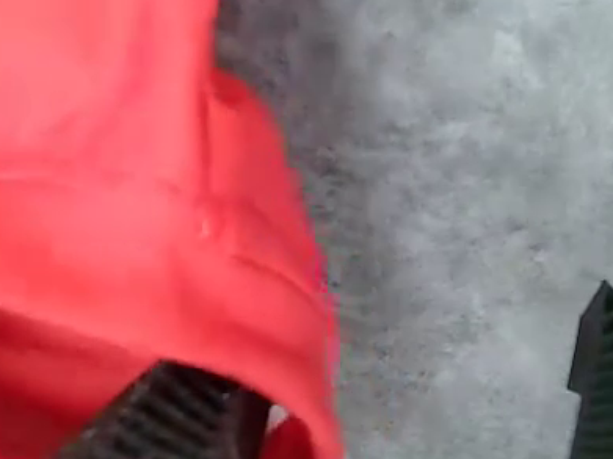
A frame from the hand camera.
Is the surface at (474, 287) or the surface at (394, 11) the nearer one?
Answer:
The surface at (394, 11).
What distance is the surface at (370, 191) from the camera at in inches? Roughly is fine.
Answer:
6 inches.
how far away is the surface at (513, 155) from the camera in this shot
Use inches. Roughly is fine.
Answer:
6 inches.
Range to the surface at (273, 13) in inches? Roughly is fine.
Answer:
5 inches.
